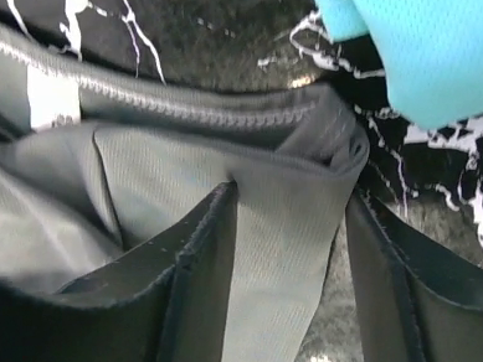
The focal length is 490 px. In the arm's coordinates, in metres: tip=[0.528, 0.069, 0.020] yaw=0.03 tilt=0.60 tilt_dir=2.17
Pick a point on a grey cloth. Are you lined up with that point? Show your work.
Grey cloth: pixel (32, 208)
Where the gripper would land if lowered straight down: (296, 187)
Gap right in the image ~ -0.113 m
Gap up in the image ~ -0.028 m
Image right, in the arm's axes = (cos(yaw), sin(yaw)) = (cos(0.03), sin(0.03)) = (1.000, 0.030)
Image up, in the arm's axes = (-sin(yaw), cos(yaw)) = (-0.030, 1.000)
Move = gap right * image right + gap up * image up = -0.113 * (1.000, 0.030) + (-0.028) * (-0.030, 1.000) = (-0.112, -0.031) m
Goal = tip + move = (0.528, 0.069) + (-0.112, -0.031) = (0.416, 0.038) m
Length of the move = sqrt((-0.112)**2 + (-0.031)**2) = 0.116 m
Lined up (within 0.02 m)? 0.116 >= 0.02, so no
